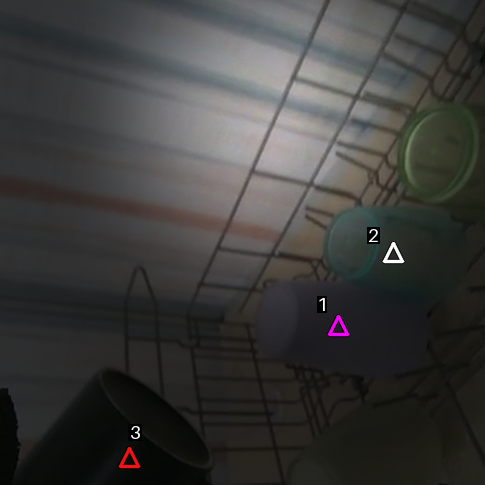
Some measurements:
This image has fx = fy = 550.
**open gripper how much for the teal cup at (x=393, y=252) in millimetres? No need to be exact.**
I'd put it at 65 mm.

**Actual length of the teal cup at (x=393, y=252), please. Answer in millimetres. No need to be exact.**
115 mm end to end.

